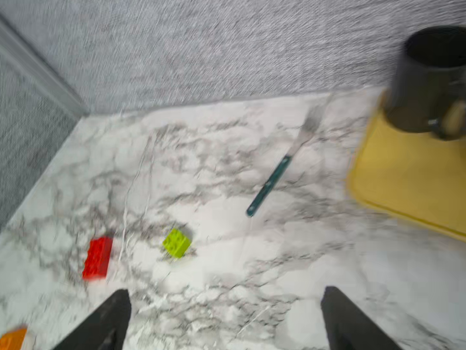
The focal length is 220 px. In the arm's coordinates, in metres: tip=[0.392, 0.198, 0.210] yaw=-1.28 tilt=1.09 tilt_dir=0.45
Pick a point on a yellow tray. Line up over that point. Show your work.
Yellow tray: pixel (417, 177)
Where the gripper would land: (277, 327)
Gap right in the image: about 0.203 m
Gap up in the image: about 0.153 m
Image right, in the arm's axes = (cos(yaw), sin(yaw)) = (cos(-1.28), sin(-1.28)) = (0.287, -0.958)
Image up, in the arm's axes = (-sin(yaw), cos(yaw)) = (0.958, 0.287)
Move = gap right * image right + gap up * image up = 0.203 * (0.287, -0.958) + 0.153 * (0.958, 0.287) = (0.205, -0.151) m
Goal = tip + move = (0.392, 0.198) + (0.205, -0.151) = (0.597, 0.047) m
Length of the move = sqrt(0.205^2 + (-0.151)^2) = 0.255 m
Lined up already (within 0.02 m)? 0.255 >= 0.02, so no
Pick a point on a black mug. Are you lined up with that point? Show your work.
Black mug: pixel (439, 56)
Where the gripper would land: (277, 327)
Gap right in the image: about 0.257 m
Gap up in the image: about 0.276 m
Image right, in the arm's axes = (cos(yaw), sin(yaw)) = (cos(-1.28), sin(-1.28)) = (0.287, -0.958)
Image up, in the arm's axes = (-sin(yaw), cos(yaw)) = (0.958, 0.287)
Move = gap right * image right + gap up * image up = 0.257 * (0.287, -0.958) + 0.276 * (0.958, 0.287) = (0.338, -0.167) m
Goal = tip + move = (0.392, 0.198) + (0.338, -0.167) = (0.730, 0.031) m
Length of the move = sqrt(0.338^2 + (-0.167)^2) = 0.377 m
Lined up (within 0.02 m)? 0.377 >= 0.02, so no
